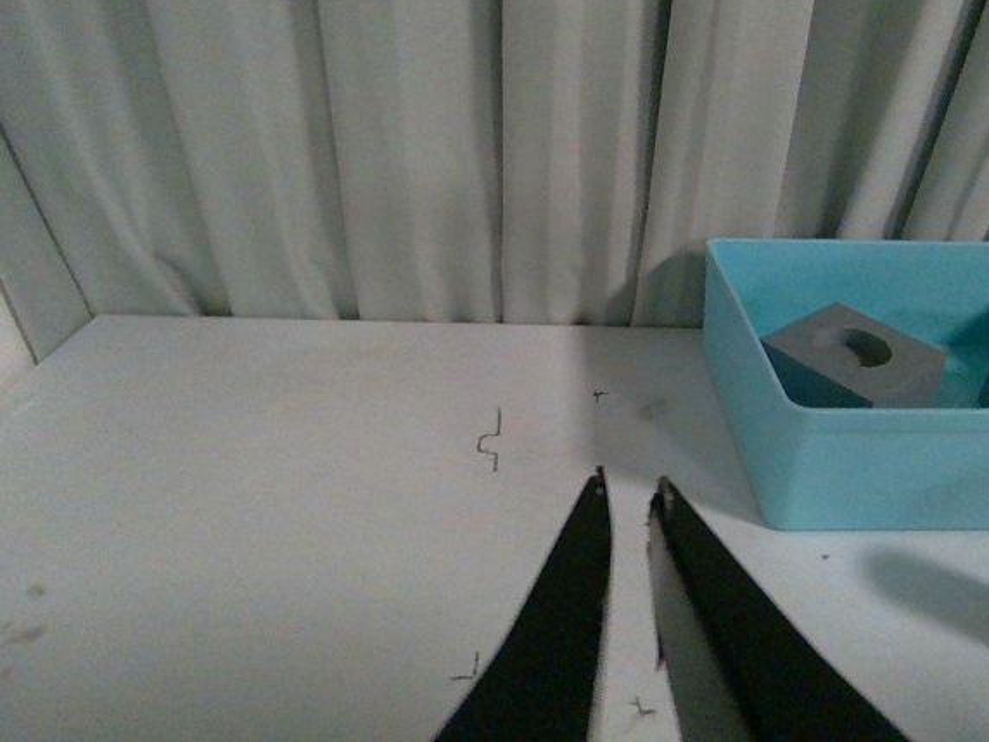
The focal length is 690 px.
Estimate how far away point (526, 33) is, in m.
0.489
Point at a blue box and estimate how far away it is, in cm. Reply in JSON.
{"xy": [955, 464], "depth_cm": 39.9}
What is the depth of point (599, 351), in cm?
60.9
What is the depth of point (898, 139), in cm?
54.0
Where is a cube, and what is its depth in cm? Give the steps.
Position in the image: (835, 357)
Endpoints: (766, 353), (944, 357)
Apparent span = sqrt((944 - 766)**2 + (357 - 353)**2) = 178 px
True span ~ 11.7 cm
Distance = focal length * true span / apparent span = 690 * 11.7 / 178 = 45.4 cm
